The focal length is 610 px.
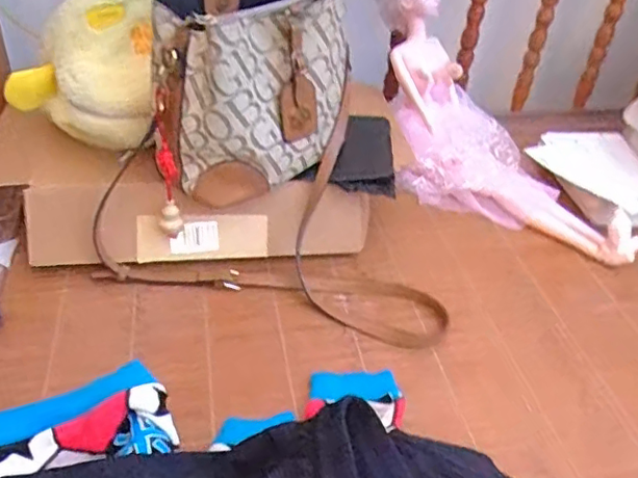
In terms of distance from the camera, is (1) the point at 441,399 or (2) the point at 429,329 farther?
(2) the point at 429,329

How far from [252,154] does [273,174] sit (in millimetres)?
34

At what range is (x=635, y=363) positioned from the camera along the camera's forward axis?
0.616m

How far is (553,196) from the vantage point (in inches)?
30.94

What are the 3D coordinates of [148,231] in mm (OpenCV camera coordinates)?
(-181, -8, 642)

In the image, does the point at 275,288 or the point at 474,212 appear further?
the point at 474,212

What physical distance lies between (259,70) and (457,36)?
17.75 inches

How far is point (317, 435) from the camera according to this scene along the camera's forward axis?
1.222 feet

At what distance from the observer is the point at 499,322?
648 millimetres

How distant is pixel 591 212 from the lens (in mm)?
785

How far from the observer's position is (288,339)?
60.3 cm

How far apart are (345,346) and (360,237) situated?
0.146 m

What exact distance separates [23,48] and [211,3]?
37.4 centimetres

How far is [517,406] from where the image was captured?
56.3cm

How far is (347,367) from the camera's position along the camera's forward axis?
58.4cm

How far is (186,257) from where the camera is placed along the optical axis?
2.168 ft

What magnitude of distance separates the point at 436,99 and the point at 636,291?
1.126 feet

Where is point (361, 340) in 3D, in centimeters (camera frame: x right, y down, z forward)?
(4.2, 10.0, 61.4)

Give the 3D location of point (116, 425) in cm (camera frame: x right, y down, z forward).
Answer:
(-15.6, 14.3, 47.1)

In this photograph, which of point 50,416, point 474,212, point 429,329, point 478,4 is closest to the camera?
point 50,416

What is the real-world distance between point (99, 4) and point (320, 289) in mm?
390

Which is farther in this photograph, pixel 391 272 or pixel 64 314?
pixel 391 272

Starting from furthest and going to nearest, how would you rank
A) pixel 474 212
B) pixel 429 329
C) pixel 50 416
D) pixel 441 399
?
pixel 474 212, pixel 429 329, pixel 441 399, pixel 50 416
